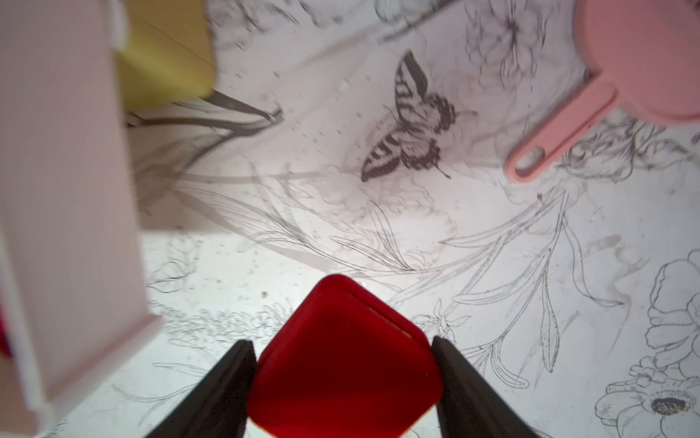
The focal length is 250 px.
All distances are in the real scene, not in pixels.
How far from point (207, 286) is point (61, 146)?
0.489 ft

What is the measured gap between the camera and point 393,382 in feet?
0.257

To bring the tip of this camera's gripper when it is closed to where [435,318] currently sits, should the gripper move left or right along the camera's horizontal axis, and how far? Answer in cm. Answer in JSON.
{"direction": "right", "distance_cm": 7.4}

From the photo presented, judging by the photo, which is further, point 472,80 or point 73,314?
point 472,80

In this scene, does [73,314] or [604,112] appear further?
[604,112]

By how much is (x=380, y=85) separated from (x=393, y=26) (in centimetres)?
3.8

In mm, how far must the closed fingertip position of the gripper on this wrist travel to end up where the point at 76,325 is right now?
121

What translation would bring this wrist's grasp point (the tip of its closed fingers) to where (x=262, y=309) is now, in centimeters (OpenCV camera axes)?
(-7.4, 2.8, 12.5)

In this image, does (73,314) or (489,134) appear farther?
(489,134)

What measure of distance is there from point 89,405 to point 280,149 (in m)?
0.325

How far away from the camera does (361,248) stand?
20.1 centimetres

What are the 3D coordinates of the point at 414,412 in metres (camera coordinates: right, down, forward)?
(0.023, 0.060, 0.080)

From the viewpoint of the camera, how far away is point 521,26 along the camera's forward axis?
0.167 m

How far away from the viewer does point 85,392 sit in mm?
111

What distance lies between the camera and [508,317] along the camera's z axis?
19.7 centimetres

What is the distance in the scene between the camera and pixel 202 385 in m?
0.072

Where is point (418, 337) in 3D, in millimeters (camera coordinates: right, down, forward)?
(25, 39, 83)

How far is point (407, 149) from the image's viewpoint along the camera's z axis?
18.6 centimetres

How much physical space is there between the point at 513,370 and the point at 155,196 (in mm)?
335

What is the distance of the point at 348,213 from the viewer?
19.8cm

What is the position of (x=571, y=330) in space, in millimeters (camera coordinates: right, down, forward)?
(180, 85, 194)

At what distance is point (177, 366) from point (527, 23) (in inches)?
15.44

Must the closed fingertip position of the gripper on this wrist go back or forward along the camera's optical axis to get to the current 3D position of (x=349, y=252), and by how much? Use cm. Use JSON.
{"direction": "forward", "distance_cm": 10.8}

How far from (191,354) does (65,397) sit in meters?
0.146

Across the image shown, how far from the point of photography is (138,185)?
216mm
